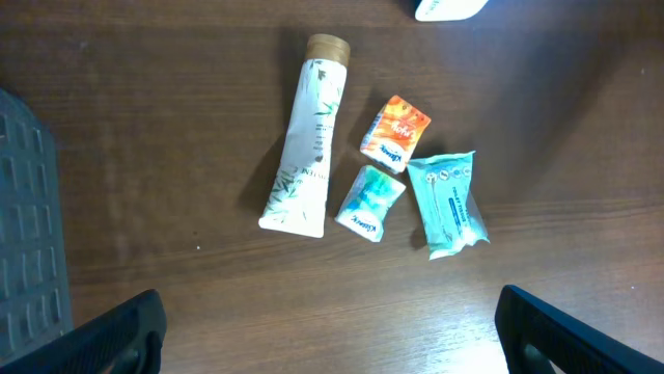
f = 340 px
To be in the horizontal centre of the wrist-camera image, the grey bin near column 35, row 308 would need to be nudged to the right.
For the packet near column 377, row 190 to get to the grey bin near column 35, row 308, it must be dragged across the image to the left.
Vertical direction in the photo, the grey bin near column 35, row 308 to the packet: up.
